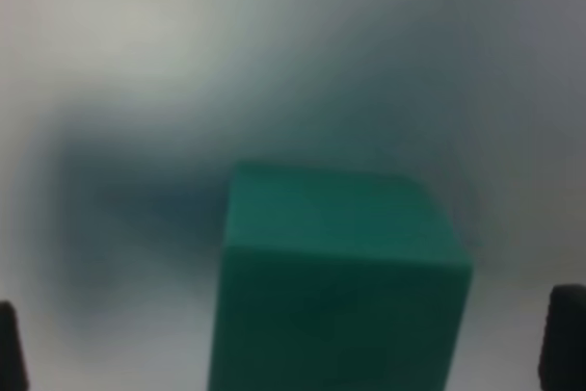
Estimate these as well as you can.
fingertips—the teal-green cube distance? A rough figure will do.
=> approx 2 centimeters
